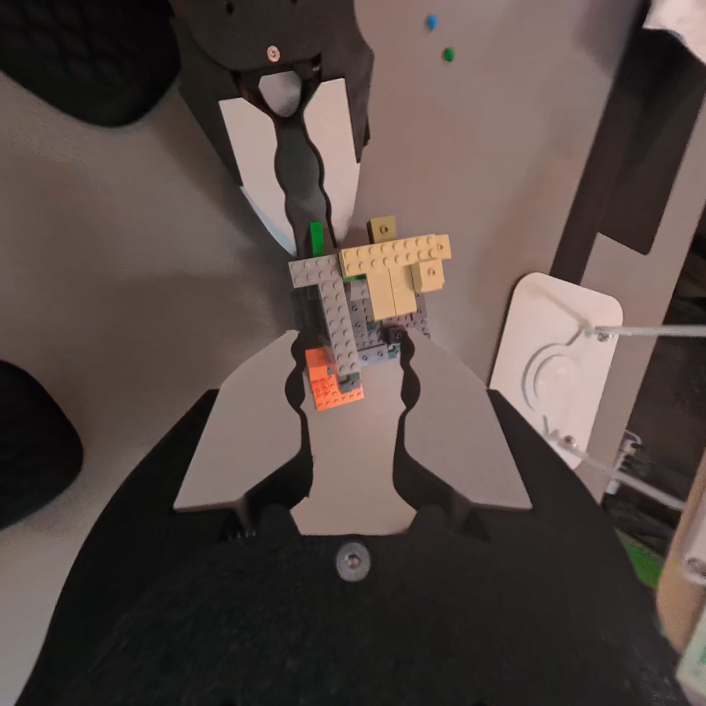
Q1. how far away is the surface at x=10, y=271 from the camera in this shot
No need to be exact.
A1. approx. 22 centimetres

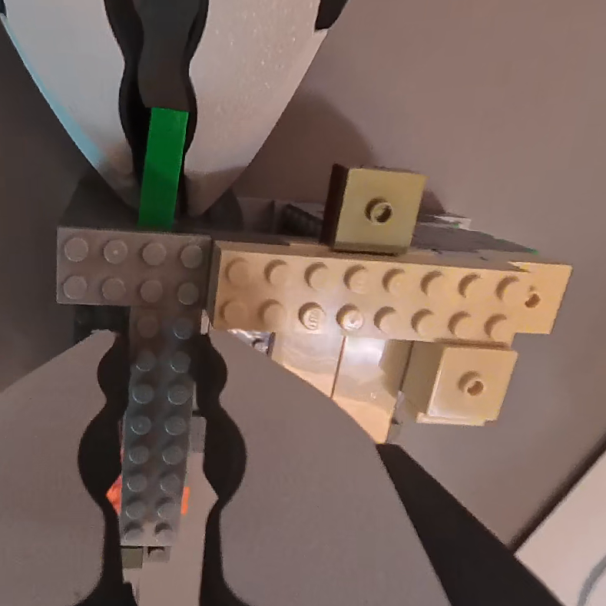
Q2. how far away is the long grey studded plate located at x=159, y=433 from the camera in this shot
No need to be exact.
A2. approx. 14 centimetres

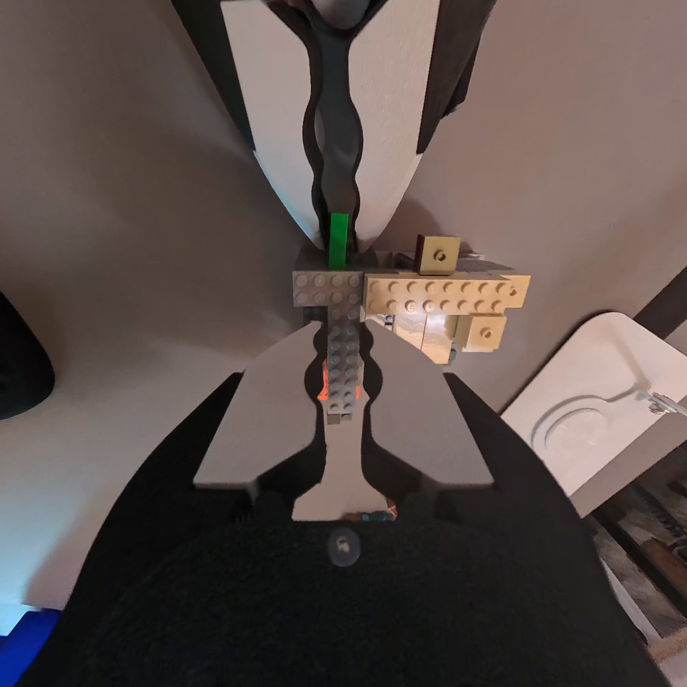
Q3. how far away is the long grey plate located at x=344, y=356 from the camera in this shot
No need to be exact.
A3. approx. 15 centimetres

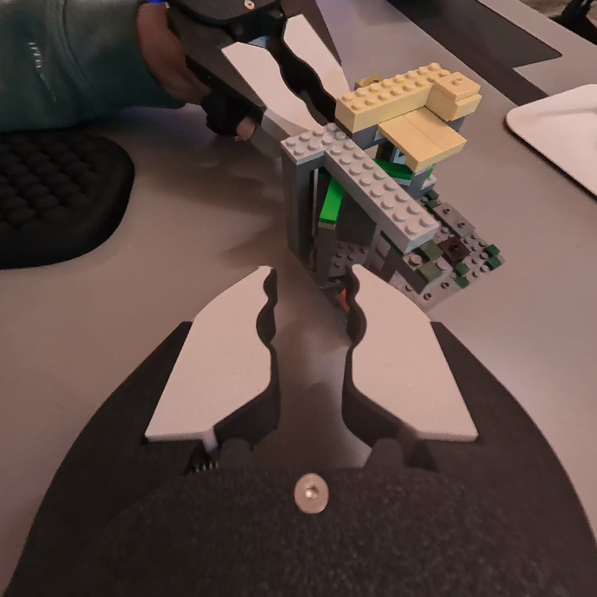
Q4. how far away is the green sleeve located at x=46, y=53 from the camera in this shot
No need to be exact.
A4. approx. 21 centimetres

